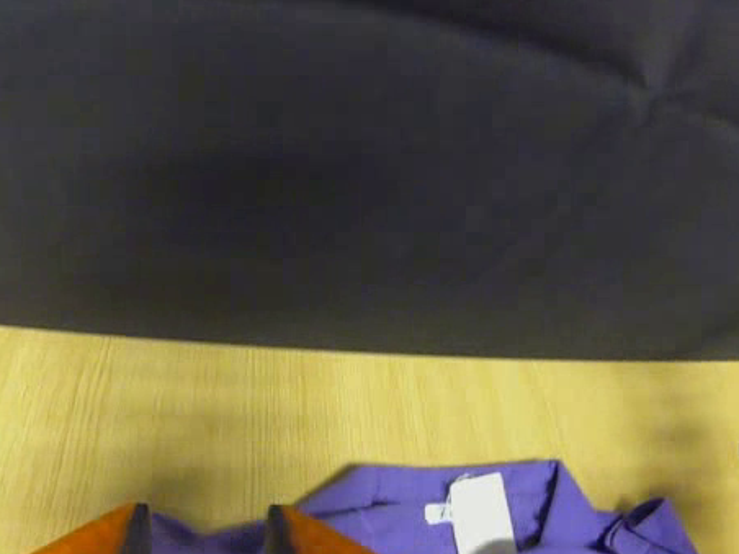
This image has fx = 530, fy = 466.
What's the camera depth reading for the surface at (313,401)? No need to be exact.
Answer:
Around 39 centimeters.
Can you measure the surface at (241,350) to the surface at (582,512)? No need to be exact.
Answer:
I get 33 centimeters.
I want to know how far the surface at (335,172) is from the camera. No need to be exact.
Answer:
I'd estimate 24 centimeters.
